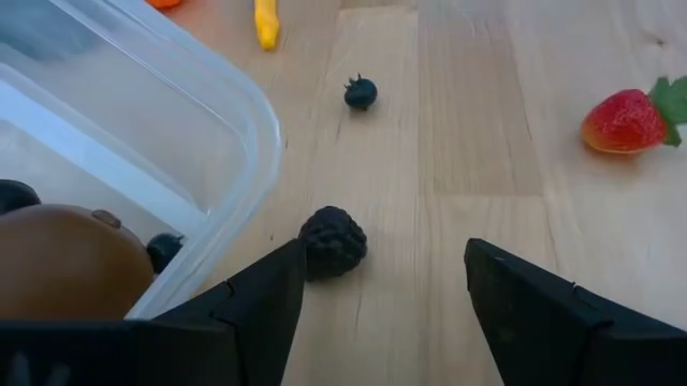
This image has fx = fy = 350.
Is the pointing axis of your fingers within 2.1 cm of the small dark berry located at (x=361, y=89)? Reply YES or NO.
Answer:
NO
The red strawberry sideways from the fingers: how far? In centimetres, please.
Answer:
It's 9.5 cm to the right.
Please report the distance between the fingertips and the dark bumpy berry located at (x=333, y=235). In centimetres, please.
Answer:
Around 1.9 cm, I'd say.
In the approach direction, what's the distance between the fingertips and the red strawberry? In centimetres, please.
Answer:
Still 3.3 cm.
